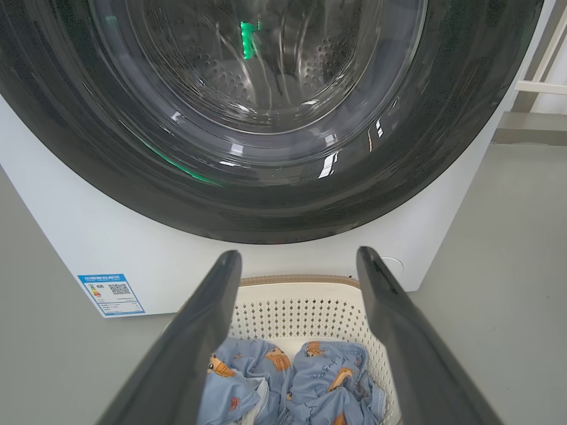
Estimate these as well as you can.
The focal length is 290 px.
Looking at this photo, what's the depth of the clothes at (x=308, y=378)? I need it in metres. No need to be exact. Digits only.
0.40
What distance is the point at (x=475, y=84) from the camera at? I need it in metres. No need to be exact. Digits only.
0.26
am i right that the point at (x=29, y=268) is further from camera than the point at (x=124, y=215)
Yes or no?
Yes
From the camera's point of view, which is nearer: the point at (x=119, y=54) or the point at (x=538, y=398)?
point at (x=119, y=54)
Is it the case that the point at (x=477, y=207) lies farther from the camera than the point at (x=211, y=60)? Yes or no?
Yes
